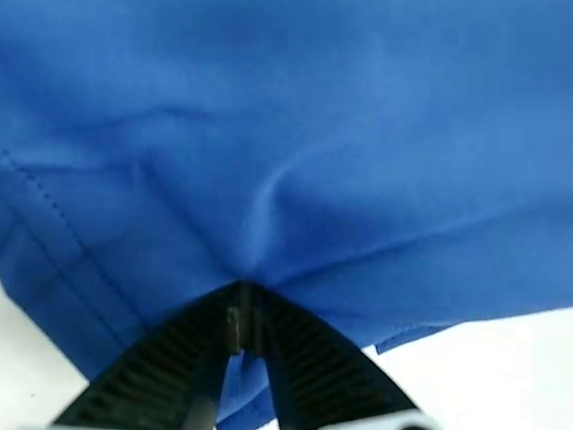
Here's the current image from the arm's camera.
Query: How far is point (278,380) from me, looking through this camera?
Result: The depth is 9 centimetres.
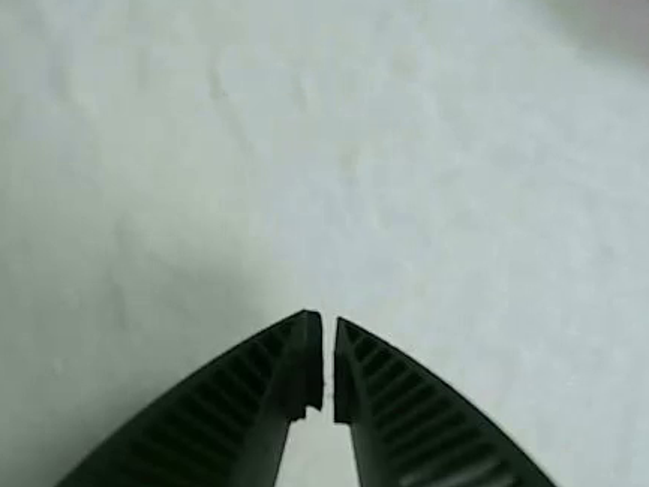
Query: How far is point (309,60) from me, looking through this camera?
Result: The depth is 17 centimetres.
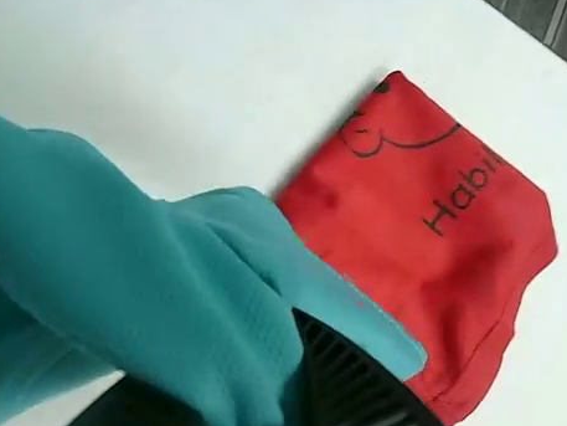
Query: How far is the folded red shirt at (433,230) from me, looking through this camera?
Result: The depth is 33 centimetres.
